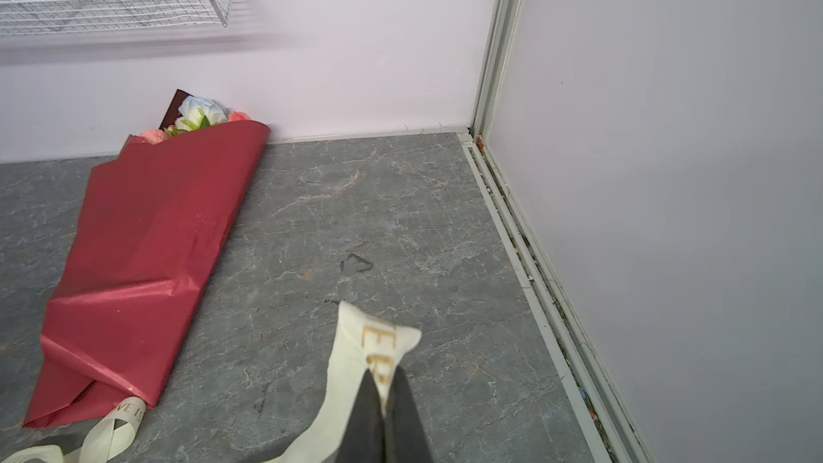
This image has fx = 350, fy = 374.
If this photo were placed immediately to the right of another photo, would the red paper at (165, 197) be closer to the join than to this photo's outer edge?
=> yes
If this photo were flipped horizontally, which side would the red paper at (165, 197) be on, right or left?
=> right
